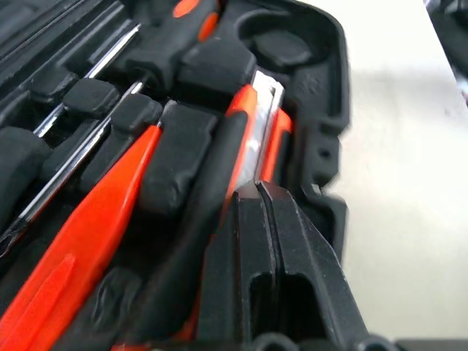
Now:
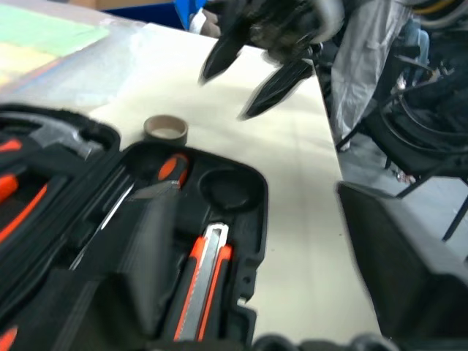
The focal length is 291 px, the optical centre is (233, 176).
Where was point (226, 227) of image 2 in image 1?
[281, 86]
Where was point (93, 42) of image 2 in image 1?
out of view
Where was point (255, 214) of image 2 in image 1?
[325, 69]
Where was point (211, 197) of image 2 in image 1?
[256, 47]
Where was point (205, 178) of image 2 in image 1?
[244, 23]
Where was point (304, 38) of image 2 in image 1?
out of view
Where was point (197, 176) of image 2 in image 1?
[233, 19]
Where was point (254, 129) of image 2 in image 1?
out of view
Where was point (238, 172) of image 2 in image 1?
[295, 16]
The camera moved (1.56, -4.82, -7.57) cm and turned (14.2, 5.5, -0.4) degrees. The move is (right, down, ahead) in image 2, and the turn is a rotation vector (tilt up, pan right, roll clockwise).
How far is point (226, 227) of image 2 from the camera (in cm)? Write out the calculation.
In image 1: (281, 86)
Lens distortion: small
Without the rotation = (281, 86) rotated by (-14.2, -5.5, 0.4) degrees = (251, 162)
Parallax in y = 162 − 227 = -65 px
Pixels from centre = 162 − 176 = -14 px
Depth = (focal length × move down − pixels from centre × move ahead) / parallax = (291 × (-4.82) − (-14) × (-7.57)) / (-65) = (-1402.62 − 105.98) / (-65) = -1508.6 / (-65) = 23.2 cm
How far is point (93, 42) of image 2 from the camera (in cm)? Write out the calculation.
In image 1: out of view, so can't triangulate
Depth by eye ≈ 46.4 cm
